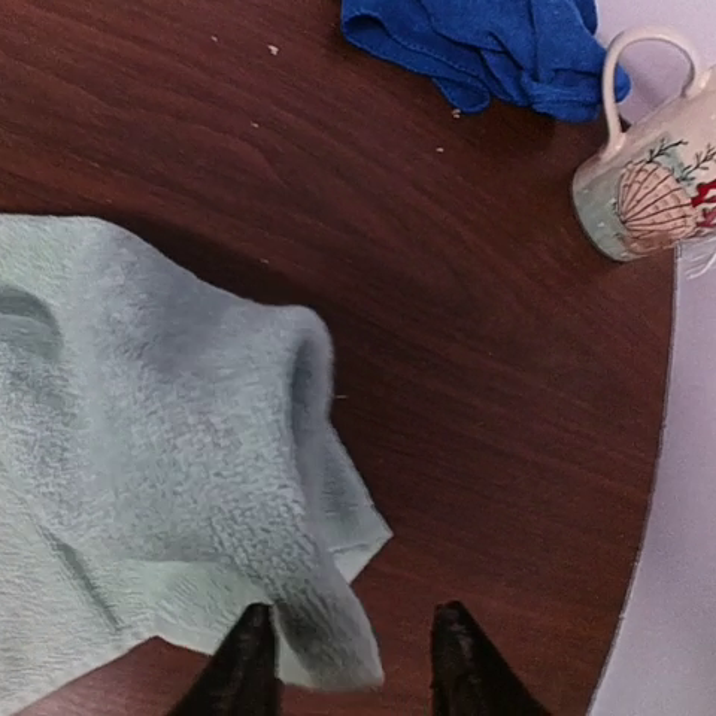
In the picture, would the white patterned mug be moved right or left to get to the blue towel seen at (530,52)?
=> left
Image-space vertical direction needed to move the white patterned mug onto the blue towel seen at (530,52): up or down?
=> up
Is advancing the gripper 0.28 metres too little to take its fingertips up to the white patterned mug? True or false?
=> false
